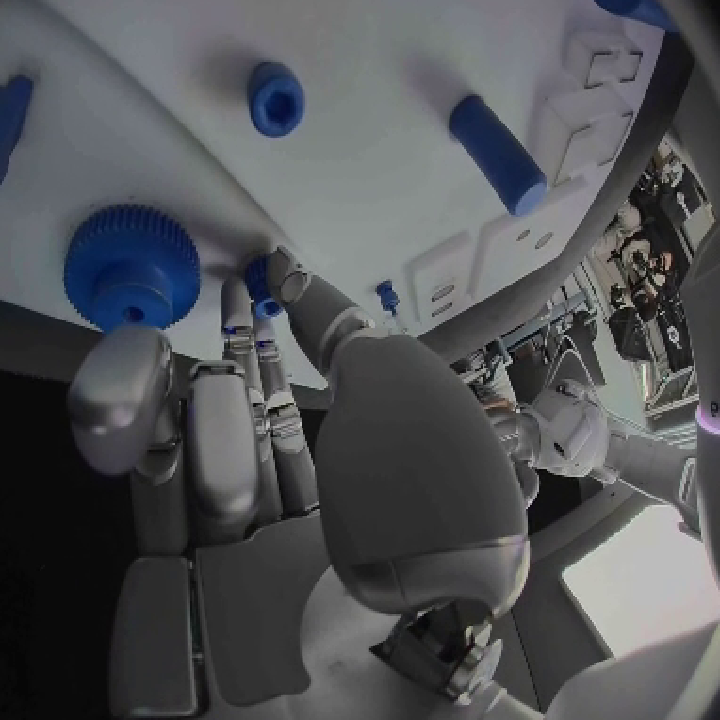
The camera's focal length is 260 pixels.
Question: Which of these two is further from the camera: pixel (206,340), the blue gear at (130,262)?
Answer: pixel (206,340)

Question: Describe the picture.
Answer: A grey robotic hand reaches toward a pale surface holding several blue parts, including a toothed gear and a cylinder, with a cluttered room in the background.

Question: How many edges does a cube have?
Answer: A cube has twelve edges.

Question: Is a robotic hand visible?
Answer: Yes, a grey robotic hand with jointed fingers is in view.

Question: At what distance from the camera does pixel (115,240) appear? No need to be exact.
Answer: 0.06 m

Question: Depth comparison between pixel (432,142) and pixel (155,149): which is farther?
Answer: pixel (432,142)

